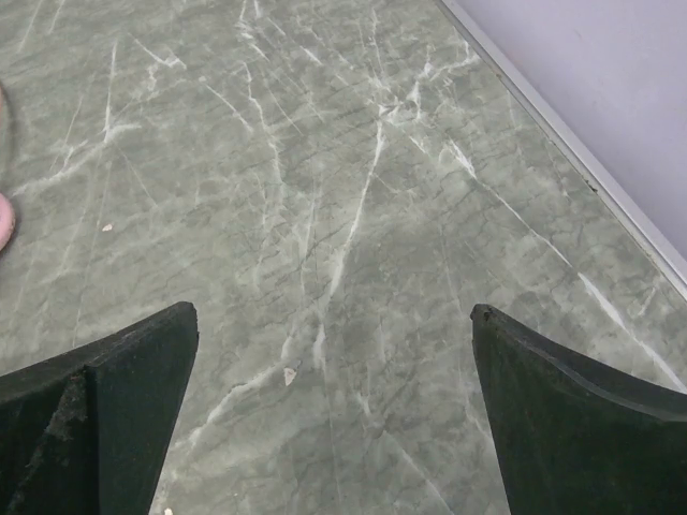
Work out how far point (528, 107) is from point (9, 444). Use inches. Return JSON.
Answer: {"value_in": 12.5}
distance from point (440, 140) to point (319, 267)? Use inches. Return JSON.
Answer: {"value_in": 4.6}
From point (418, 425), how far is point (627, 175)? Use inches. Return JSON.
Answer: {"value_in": 8.6}
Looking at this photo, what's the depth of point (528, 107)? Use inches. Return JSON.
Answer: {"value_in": 11.9}
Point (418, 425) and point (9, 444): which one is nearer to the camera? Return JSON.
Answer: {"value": "point (9, 444)"}
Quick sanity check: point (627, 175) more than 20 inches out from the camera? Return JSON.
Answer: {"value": false}
